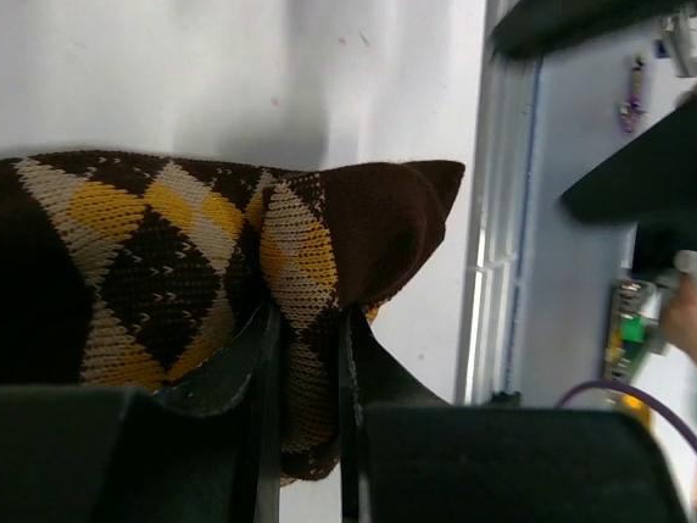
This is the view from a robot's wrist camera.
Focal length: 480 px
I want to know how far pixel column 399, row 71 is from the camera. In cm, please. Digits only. 21.1
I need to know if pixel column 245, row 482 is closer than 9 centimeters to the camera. Yes.
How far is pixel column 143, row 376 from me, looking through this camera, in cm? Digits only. 10.4
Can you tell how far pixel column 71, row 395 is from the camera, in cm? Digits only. 3.4
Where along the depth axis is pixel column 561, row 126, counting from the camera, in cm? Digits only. 38.8
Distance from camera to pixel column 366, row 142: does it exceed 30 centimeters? No.
